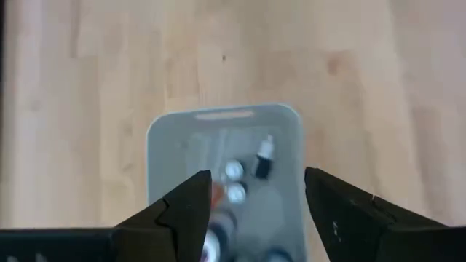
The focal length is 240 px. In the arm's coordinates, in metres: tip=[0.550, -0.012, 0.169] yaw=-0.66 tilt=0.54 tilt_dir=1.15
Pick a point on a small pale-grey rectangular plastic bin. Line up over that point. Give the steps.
Small pale-grey rectangular plastic bin: pixel (198, 138)
Where the gripper would land: (265, 175)
Offset right in the image ≈ -0.078 m
Offset up in the image ≈ 0.043 m
Image right, in the arm's axes = (cos(yaw), sin(yaw)) = (cos(-0.66), sin(-0.66)) = (0.790, -0.613)
Image up, in the arm's axes = (-sin(yaw), cos(yaw)) = (0.613, 0.790)
Move = offset right · image right + offset up · image up = -0.078 · (0.790, -0.613) + 0.043 · (0.613, 0.790) = (-0.035, 0.082) m
Target = tip + move = (0.550, -0.012) + (-0.035, 0.082) = (0.515, 0.070) m
Distance to move = √((-0.035)² + 0.082²) = 0.089 m
Lined up to begin with (within 0.02 m)? 0.089 ≥ 0.02, so no
